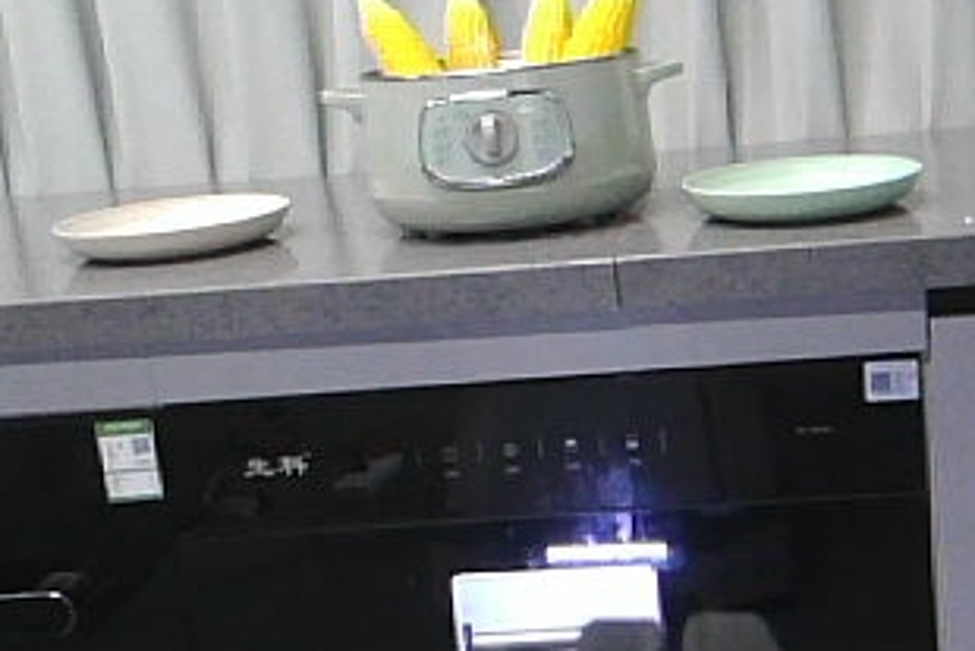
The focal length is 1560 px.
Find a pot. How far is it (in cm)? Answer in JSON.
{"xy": [511, 146], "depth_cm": 122.6}
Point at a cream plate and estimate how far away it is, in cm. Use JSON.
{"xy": [196, 231], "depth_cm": 128.8}
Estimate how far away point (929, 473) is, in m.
1.197
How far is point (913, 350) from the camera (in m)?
1.173
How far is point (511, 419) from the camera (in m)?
1.204
